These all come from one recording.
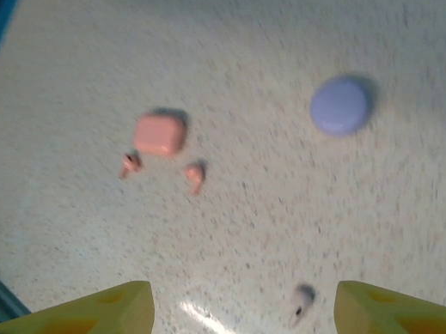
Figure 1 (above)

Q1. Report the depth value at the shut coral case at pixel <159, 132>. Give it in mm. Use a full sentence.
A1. The shut coral case at pixel <159, 132> has a depth from the camera of 357 millimeters.

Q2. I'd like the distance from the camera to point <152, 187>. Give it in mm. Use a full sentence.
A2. From where the picture was taken, point <152, 187> is about 372 millimeters away.

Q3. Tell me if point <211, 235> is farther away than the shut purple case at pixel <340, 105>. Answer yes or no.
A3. Yes

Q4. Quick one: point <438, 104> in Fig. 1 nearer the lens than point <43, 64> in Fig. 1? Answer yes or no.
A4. Yes

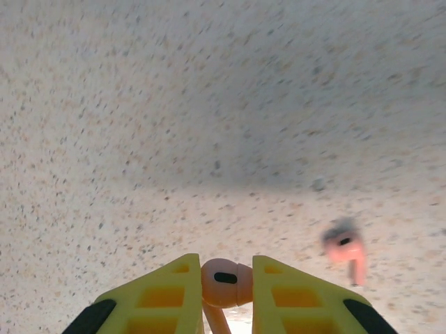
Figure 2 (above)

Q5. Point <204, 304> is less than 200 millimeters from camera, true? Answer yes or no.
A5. Yes

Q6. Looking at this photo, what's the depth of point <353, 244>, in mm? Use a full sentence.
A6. The distance from the camera to point <353, 244> is 148 millimeters.

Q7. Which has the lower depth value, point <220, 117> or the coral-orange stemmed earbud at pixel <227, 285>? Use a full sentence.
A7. Between point <220, 117> and the coral-orange stemmed earbud at pixel <227, 285>, the one more in the foreground is the coral-orange stemmed earbud at pixel <227, 285>.

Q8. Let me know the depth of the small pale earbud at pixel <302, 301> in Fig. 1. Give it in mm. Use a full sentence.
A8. Looking through the camera, the small pale earbud at pixel <302, 301> in Fig. 1 is about 274 millimeters away.

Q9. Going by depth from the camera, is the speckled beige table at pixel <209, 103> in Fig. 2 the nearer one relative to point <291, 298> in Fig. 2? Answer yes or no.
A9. No

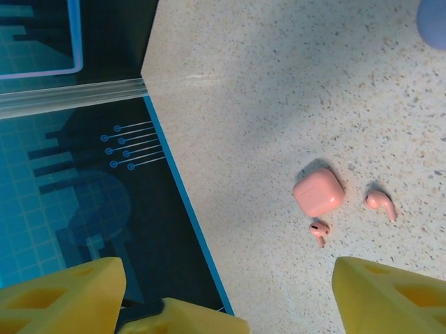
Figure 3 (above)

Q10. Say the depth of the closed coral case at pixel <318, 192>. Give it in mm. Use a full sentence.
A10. The distance between the camera and the closed coral case at pixel <318, 192> comes out to 286 millimeters.

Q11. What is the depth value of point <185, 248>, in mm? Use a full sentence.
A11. The z-distance from the camera to point <185, 248> is 711 millimeters.

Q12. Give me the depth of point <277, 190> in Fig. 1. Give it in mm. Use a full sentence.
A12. Relative to the camera, point <277, 190> in Fig. 1 sits at a depth of 304 millimeters.

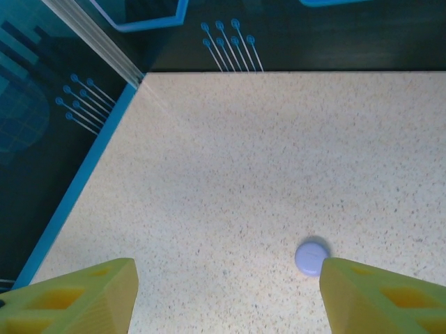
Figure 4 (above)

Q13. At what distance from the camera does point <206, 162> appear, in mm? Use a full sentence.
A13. By my estimate, point <206, 162> is 567 millimeters from the camera.

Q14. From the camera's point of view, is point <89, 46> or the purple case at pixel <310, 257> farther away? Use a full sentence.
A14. Between the purple case at pixel <310, 257> and point <89, 46>, the greater distance from the camera belongs to point <89, 46>.

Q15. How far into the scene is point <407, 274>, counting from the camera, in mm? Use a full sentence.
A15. Measured from the camera, point <407, 274> is 347 millimeters away.

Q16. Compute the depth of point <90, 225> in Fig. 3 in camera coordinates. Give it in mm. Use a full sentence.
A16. The z-distance from the camera to point <90, 225> in Fig. 3 is 637 millimeters.

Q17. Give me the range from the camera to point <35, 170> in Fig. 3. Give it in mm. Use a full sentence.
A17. In camera coordinates, point <35, 170> in Fig. 3 has a depth of 622 millimeters.

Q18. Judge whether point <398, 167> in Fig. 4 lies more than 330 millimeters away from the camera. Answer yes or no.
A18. Yes

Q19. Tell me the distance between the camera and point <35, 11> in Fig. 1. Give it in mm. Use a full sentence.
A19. Point <35, 11> in Fig. 1 is at a depth of 551 millimeters.

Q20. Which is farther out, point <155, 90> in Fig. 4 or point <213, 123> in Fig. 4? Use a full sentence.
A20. Measured from the camera, the farther of point <155, 90> in Fig. 4 and point <213, 123> in Fig. 4 is point <155, 90> in Fig. 4.

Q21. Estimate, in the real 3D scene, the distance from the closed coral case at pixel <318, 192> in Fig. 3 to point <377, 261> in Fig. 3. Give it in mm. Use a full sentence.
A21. The segment joining the closed coral case at pixel <318, 192> in Fig. 3 and point <377, 261> in Fig. 3 has a length of 89 millimeters.

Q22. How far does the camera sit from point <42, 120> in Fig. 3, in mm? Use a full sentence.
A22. The camera sees point <42, 120> in Fig. 3 at a depth of 657 millimeters.

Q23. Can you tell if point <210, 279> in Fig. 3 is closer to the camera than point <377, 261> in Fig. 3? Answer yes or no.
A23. No

